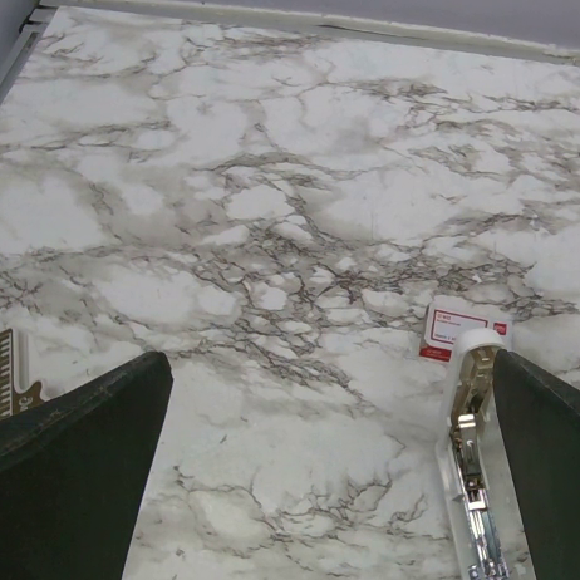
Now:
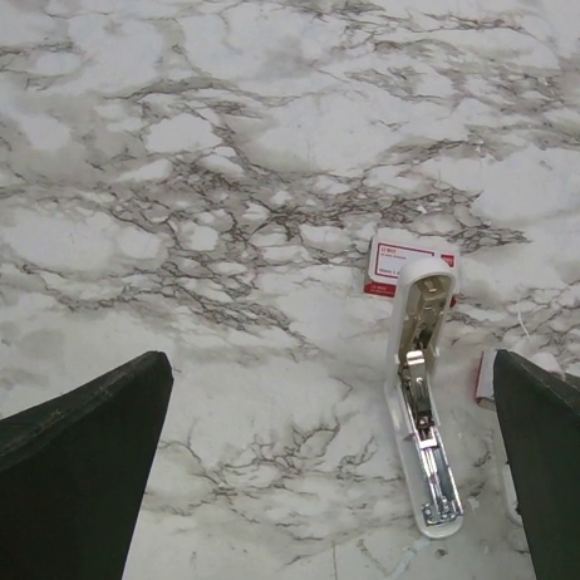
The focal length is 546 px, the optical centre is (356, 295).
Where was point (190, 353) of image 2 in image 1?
[256, 404]
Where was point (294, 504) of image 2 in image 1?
[346, 555]
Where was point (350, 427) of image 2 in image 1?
[402, 484]
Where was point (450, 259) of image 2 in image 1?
[502, 327]
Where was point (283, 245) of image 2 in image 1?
[345, 307]
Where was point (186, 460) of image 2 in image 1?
[248, 504]
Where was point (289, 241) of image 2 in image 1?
[351, 304]
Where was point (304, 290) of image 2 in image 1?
[363, 351]
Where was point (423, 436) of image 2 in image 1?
[472, 497]
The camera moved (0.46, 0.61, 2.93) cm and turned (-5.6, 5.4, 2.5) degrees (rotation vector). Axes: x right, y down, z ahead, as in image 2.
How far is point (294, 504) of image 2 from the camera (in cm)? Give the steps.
In image 1: (346, 555)
Lens distortion: small
With the camera's turn undone = (346, 555) rotated by (5.6, -5.4, -2.5) degrees = (306, 495)
Shift in x = 306 - 294 = 12 px
Pixels from centre = 306 - 356 = -50 px
Depth = (focal length * move right - pixels from centre * move ahead) / shift = (546 * 0.46 - (-50) * 2.93) / 12 = (251.16 - (-146.5)) / 12 = 397.66 / 12 = 33.1 cm
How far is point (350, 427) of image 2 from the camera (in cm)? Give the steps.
In image 1: (402, 484)
Lens distortion: small
With the camera's turn undone = (402, 484) rotated by (5.6, -5.4, -2.5) degrees = (357, 424)
Shift in x = 357 - 350 = 7 px, too small to triangulate
Depth by eye ≈ 35.8 cm
